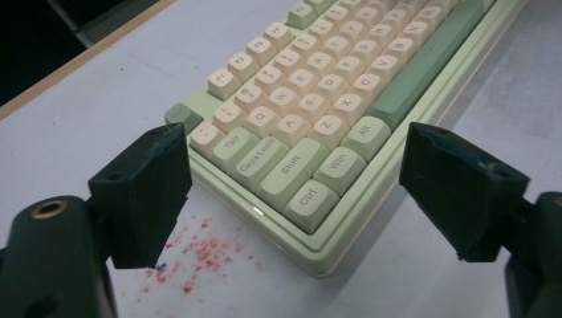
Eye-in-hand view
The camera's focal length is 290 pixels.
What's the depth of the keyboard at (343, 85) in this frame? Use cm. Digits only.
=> 17
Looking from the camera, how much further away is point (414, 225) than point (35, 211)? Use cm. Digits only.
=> 7
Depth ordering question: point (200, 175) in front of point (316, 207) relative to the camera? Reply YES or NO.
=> NO
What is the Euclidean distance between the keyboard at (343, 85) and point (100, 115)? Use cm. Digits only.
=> 24
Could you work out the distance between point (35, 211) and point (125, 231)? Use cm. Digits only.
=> 2
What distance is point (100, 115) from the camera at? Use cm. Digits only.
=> 28
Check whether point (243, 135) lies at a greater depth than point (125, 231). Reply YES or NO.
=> YES
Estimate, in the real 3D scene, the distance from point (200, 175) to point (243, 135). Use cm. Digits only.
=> 3
